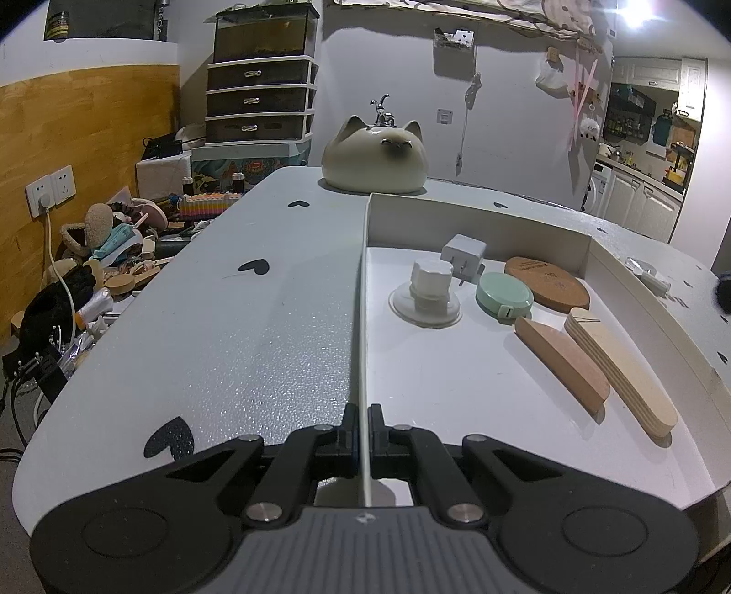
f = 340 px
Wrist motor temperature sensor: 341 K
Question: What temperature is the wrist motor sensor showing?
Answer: The wrist motor temperature sensor reads 341 K.

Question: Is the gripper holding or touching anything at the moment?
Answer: Yes, its black fingers are closed on the near upright edge of the white tray.

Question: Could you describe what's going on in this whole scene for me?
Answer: A white table decorated with small black hearts stands in a cluttered room, with a cat-shaped object at its far end and a kitchen area in the background on the right. An open white tray on the table holds a few wooden pieces, a round green item and some small white objects. A black gripper reaches in from the bottom of the view, and a messy pile of odds and ends sits to the left.

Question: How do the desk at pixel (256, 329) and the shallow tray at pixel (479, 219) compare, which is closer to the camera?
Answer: The desk

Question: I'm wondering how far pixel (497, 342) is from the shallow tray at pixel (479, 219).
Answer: 6.4 inches

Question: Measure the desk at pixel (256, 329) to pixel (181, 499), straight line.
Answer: 6.8 inches

